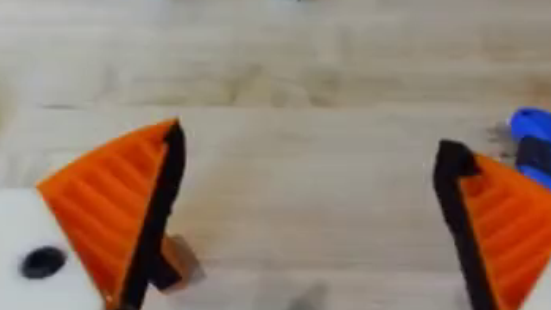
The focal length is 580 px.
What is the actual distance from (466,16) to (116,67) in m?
0.317

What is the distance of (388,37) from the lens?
507mm

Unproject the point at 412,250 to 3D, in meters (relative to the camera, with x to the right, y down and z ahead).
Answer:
(0.098, 0.068, 0.418)

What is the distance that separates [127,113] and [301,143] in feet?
0.493

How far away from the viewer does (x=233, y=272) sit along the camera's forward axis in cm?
42.2

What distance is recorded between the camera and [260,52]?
20.11 inches

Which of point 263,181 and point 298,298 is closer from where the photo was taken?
point 298,298

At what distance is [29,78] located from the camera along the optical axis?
51.9cm

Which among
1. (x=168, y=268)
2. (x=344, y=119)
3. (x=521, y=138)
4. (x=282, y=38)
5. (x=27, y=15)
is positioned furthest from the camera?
(x=27, y=15)

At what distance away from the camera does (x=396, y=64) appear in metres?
0.493

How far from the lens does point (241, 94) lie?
49.1 centimetres

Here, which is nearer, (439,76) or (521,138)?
(521,138)

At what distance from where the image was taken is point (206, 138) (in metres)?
0.474

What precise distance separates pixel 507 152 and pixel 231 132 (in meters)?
0.219

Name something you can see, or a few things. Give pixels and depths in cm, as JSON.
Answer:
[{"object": "blue screwdriver", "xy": [547, 151], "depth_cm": 40.4}]

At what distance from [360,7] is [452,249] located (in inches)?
9.35

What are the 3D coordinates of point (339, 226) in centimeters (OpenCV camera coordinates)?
(4.8, 5.3, 43.0)

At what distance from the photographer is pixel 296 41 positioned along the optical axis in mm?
513
